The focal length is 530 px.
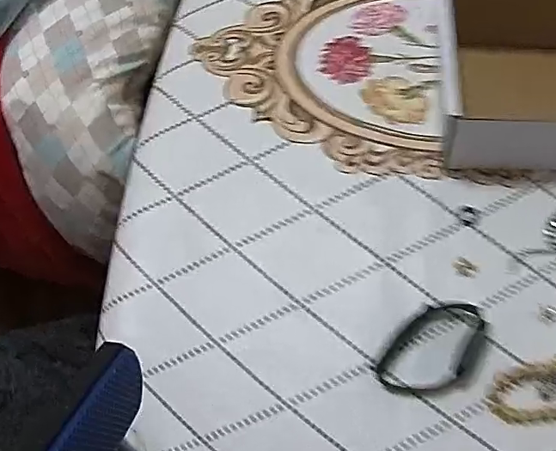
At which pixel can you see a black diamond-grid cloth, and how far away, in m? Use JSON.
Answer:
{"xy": [282, 434], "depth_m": 0.324}

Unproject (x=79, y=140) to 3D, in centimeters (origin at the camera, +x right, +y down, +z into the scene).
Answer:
(-17.3, -7.0, 43.0)

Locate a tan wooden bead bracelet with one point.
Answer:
[531,391]

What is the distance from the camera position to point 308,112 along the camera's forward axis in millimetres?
402

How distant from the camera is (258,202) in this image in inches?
15.07

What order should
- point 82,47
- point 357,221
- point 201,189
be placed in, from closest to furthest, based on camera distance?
1. point 357,221
2. point 201,189
3. point 82,47

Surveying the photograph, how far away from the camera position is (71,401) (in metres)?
0.092

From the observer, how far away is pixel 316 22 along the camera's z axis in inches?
16.99

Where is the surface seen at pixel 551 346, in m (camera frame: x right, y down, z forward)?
(0.178, 0.083, 0.309)

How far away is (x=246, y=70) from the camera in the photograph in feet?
1.399

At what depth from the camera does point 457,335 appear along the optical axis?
12.77 inches

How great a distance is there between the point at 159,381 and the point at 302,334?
0.347 ft

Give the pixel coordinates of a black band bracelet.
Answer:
(434, 358)

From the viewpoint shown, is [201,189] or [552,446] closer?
[552,446]

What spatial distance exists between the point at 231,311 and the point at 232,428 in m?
0.080

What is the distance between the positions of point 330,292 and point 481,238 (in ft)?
0.362

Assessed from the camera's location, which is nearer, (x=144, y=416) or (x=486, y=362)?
(x=486, y=362)

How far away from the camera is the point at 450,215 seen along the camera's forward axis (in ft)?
1.157

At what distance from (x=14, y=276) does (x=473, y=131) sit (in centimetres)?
89.2

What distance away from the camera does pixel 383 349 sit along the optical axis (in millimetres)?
327
